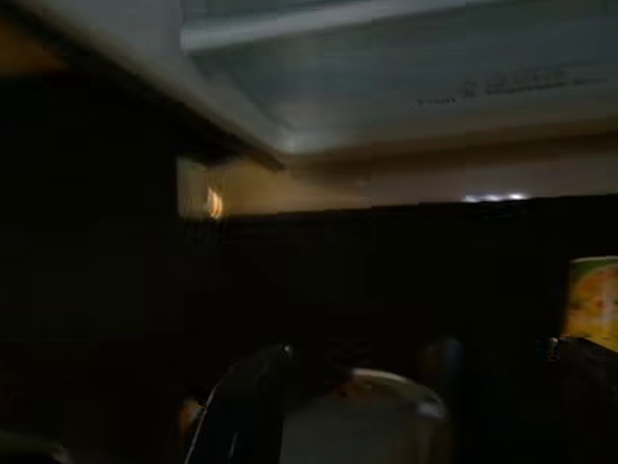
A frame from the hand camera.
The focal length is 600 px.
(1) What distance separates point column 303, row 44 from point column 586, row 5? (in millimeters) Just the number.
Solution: 184
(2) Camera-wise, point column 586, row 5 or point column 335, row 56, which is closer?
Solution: point column 586, row 5
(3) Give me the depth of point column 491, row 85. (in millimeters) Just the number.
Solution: 492
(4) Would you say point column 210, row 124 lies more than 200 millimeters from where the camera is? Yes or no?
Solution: yes
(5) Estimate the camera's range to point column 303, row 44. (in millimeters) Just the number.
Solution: 414
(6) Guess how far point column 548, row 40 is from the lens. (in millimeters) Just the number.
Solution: 412
